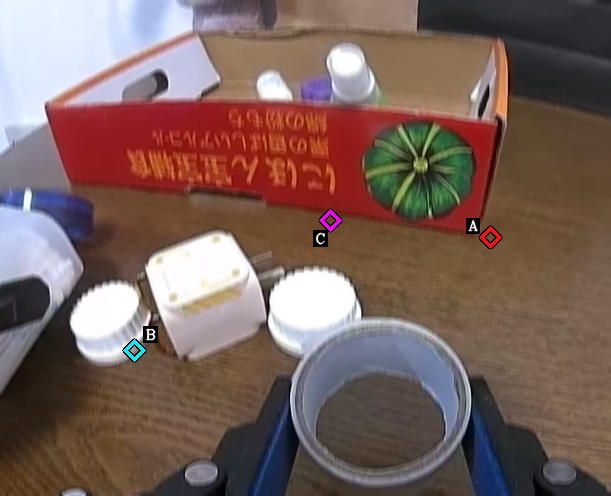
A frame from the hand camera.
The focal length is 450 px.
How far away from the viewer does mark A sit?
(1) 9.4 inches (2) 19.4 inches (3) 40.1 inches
1

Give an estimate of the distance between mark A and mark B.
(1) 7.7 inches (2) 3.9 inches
1

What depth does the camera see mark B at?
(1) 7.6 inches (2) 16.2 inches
1

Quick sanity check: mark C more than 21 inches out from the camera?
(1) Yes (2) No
2

